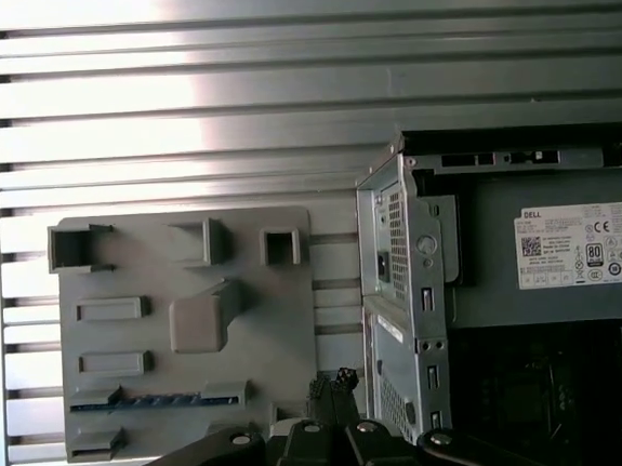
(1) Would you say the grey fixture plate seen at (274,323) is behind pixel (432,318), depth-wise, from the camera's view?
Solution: Yes.
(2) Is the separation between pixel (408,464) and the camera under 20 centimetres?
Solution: Yes.
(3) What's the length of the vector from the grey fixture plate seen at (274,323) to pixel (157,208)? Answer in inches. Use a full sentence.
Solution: The 3D distance between the grey fixture plate seen at (274,323) and pixel (157,208) comes to 5.7 inches.
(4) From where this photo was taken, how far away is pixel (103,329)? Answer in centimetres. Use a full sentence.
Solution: Along the camera's viewing axis, pixel (103,329) is 36.2 centimetres out.
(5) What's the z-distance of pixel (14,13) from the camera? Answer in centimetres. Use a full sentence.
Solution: Pixel (14,13) has a depth from the camera of 37.5 centimetres.
